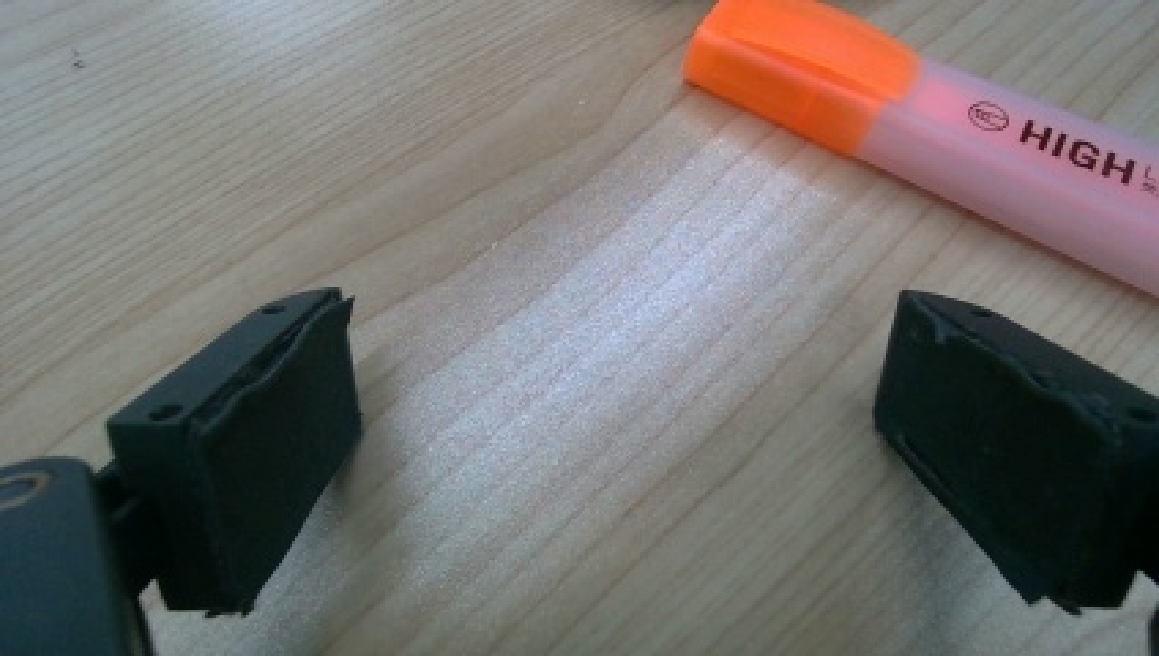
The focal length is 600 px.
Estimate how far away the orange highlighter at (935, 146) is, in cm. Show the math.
True span ≈ 2.3 cm
Opposite edges: (918, 185), (967, 75)
Span in the image = √((967 - 918)² + (185 - 75)²) = 120 px
Depth = focal length × true span / span in the image = 600 × 2.3 / 120 = 11.5 cm
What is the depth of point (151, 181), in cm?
11.7
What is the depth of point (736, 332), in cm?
10.5
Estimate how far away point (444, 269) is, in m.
0.11
